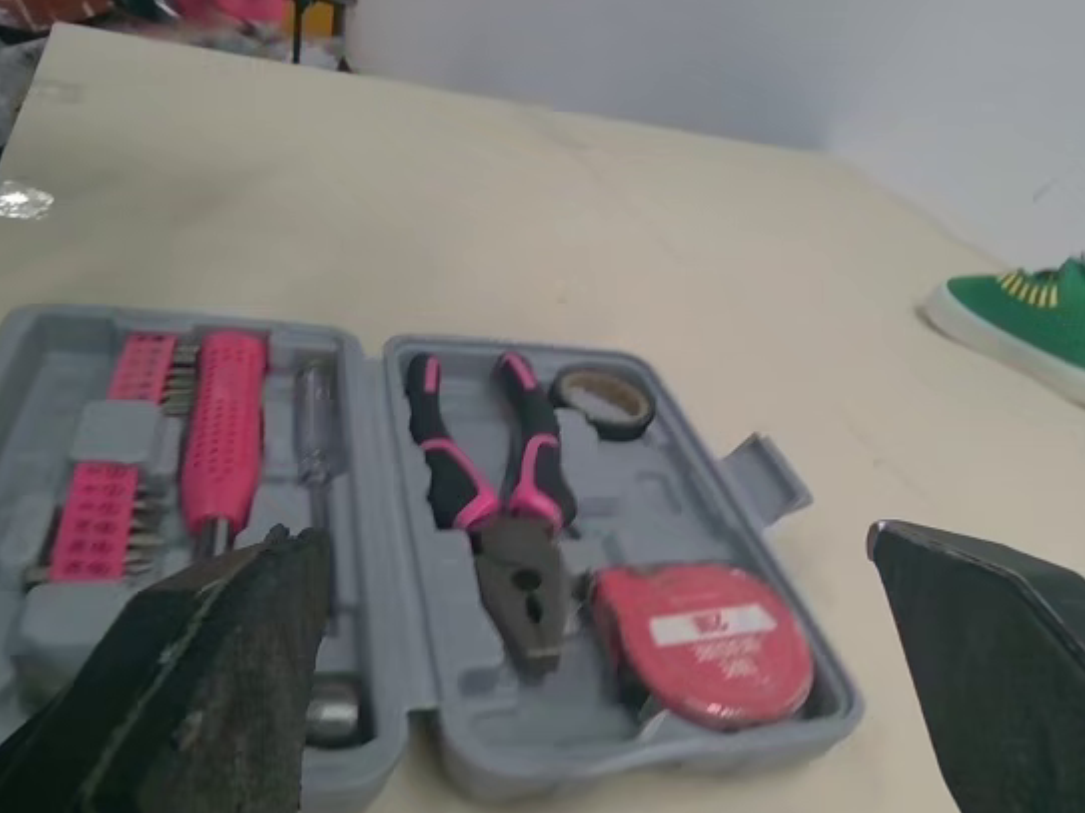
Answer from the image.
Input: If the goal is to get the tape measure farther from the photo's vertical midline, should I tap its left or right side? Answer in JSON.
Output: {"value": "left"}
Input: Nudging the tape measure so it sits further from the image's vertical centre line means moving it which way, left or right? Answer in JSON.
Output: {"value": "right"}
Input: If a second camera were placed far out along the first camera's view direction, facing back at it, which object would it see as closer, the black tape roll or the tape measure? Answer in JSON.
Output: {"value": "the black tape roll"}
